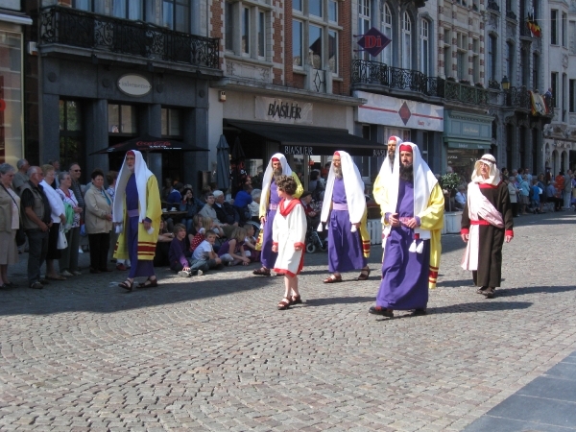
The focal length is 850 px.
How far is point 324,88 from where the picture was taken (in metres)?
28.8

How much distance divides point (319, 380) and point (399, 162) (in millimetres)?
3437

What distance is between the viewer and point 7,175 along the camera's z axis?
38.5 feet

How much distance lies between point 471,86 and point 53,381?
35102 mm

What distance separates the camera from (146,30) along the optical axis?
21.0m

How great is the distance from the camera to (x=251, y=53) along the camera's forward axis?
25.5 m

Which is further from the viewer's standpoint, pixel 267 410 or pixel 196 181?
pixel 196 181

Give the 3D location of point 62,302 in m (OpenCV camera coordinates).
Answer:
(-2.80, 1.08, 10.60)

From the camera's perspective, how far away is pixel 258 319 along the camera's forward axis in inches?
364

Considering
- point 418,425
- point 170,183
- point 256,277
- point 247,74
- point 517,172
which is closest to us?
point 418,425

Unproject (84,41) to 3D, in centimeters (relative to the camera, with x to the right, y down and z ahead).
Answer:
(-461, -394, 1925)

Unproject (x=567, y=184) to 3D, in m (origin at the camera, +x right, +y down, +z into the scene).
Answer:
(12.66, -1.41, 38.53)

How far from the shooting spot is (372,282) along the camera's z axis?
41.0ft

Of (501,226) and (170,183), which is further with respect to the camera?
(170,183)

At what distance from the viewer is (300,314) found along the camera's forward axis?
31.3ft

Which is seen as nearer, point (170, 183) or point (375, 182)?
point (375, 182)

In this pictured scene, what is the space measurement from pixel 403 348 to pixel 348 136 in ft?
67.4

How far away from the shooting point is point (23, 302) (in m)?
10.6

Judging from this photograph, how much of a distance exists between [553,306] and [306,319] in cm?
308

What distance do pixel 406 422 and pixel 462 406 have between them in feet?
1.90

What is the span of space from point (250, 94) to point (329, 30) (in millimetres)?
5743

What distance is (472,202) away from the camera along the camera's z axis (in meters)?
11.0

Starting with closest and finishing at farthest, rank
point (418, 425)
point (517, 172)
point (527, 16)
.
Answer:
point (418, 425) → point (517, 172) → point (527, 16)
